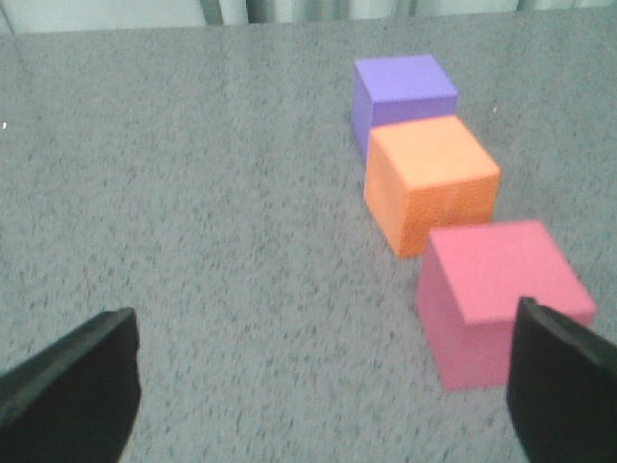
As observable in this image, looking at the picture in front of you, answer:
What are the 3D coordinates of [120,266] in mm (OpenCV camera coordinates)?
(-114, 21, 339)

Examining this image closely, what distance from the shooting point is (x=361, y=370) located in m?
0.285

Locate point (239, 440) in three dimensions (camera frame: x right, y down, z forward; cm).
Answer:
(-3.2, 9.7, 26.0)

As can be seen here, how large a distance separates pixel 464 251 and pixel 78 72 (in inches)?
16.25

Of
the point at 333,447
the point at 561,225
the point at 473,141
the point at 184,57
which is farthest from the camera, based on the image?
the point at 184,57

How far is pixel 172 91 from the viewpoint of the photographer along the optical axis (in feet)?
1.604

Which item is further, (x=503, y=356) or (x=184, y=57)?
(x=184, y=57)

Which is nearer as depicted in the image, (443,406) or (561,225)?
(443,406)

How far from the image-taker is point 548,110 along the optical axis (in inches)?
18.26

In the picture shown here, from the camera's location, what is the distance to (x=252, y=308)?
0.315 meters

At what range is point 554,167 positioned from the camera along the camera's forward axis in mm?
405

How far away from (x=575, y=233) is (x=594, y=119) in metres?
0.151

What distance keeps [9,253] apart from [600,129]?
0.445m

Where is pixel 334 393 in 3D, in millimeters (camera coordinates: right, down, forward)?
(13, 80, 276)

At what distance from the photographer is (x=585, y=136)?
43.4cm

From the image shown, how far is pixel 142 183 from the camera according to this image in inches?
15.57

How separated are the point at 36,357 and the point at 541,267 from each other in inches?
9.02

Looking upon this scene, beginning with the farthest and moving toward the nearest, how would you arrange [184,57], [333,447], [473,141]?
1. [184,57]
2. [473,141]
3. [333,447]

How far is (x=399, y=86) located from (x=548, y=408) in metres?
0.318

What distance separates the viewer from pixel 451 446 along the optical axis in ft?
0.840

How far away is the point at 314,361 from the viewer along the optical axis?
28.9 cm

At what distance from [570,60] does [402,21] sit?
0.177m

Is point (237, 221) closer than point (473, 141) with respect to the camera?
No
